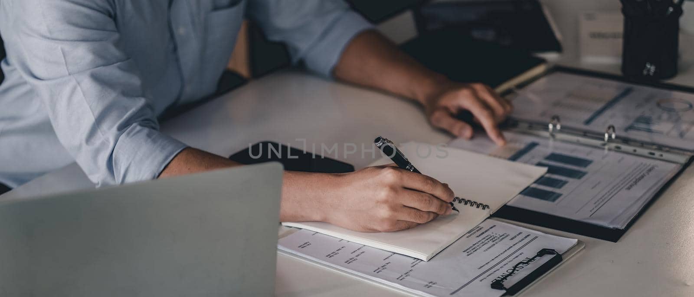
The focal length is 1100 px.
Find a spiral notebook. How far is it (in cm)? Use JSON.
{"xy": [463, 180], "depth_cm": 122.0}
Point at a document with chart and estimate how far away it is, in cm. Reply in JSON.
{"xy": [580, 177], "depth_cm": 122.8}
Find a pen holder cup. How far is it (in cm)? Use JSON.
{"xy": [650, 46], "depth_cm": 147.7}
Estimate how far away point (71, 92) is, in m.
1.194
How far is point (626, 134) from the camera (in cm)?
132.6
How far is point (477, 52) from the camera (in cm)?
158.1
